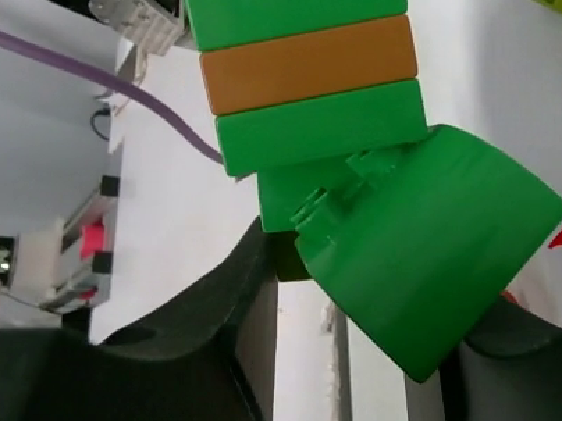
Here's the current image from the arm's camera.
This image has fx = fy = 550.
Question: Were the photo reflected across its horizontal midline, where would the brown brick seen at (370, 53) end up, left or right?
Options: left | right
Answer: right

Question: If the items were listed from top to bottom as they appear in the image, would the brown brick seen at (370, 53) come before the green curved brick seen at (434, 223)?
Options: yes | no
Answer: yes

